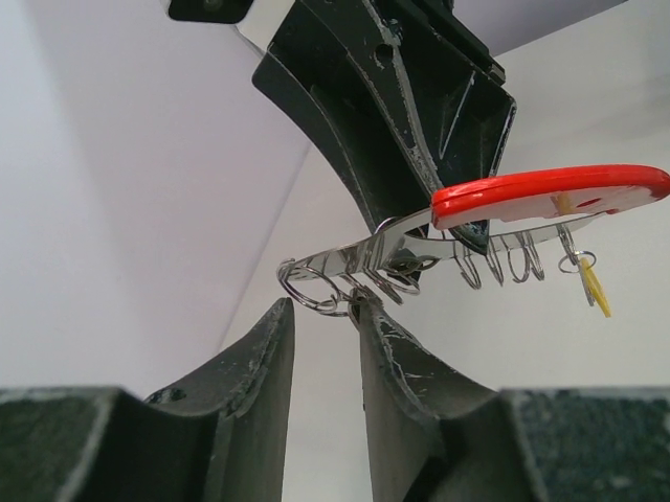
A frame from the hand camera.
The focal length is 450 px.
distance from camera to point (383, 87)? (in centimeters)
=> 17.4 cm.
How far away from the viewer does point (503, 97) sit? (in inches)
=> 7.8 in.
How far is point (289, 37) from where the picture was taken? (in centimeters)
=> 19.6 cm.
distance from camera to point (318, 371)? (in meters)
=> 0.637 m.
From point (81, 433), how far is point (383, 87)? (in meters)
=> 0.166 m.
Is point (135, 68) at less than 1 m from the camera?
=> Yes.
